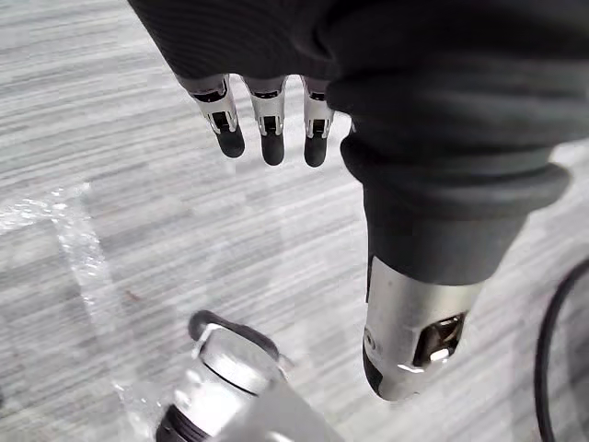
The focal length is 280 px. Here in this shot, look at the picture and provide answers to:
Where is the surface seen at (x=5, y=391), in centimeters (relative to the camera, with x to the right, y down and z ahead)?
(-48.7, 26.7, 44.5)

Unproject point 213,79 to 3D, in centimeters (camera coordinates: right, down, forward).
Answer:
(-3.4, -5.8, 10.8)

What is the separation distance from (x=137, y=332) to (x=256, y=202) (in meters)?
0.327

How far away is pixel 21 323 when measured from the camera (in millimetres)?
465

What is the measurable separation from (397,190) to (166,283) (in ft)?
1.797

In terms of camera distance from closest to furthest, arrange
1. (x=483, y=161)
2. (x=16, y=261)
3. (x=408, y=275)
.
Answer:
(x=483, y=161), (x=408, y=275), (x=16, y=261)

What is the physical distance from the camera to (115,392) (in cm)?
48.4

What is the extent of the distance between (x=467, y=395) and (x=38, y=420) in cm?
84.4

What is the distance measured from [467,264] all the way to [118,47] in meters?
0.759

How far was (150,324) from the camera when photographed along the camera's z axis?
0.511 metres

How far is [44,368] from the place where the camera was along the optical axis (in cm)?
46.4

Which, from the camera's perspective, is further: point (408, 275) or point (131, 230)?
point (131, 230)

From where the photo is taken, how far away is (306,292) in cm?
58.4

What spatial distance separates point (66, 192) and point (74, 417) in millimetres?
389

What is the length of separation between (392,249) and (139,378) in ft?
1.908

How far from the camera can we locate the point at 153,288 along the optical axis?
0.520m

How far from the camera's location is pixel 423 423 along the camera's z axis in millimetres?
612

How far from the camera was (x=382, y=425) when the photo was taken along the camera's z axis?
590 mm

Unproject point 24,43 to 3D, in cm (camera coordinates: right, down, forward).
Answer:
(-54.7, -36.5, 53.4)

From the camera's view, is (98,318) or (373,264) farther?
(98,318)

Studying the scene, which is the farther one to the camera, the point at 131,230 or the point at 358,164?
the point at 131,230

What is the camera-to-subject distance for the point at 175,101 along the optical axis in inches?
22.83

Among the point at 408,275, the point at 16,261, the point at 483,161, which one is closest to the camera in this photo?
the point at 483,161
